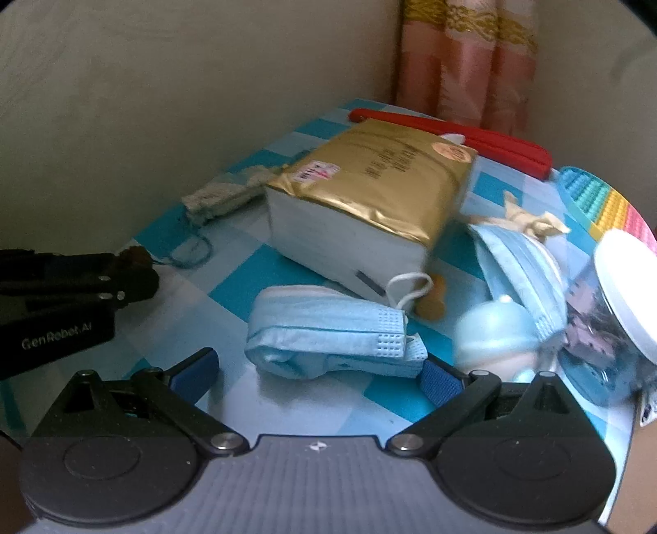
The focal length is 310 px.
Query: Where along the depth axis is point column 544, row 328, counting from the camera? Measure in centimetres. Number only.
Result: 11.8
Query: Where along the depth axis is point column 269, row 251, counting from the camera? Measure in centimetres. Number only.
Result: 20.2
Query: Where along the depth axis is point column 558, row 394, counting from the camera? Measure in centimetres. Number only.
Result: 7.1
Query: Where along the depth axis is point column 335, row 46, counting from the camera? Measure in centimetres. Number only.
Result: 31.2
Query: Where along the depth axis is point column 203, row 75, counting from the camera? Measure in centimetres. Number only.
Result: 20.0
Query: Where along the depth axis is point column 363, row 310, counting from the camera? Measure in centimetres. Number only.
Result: 13.3
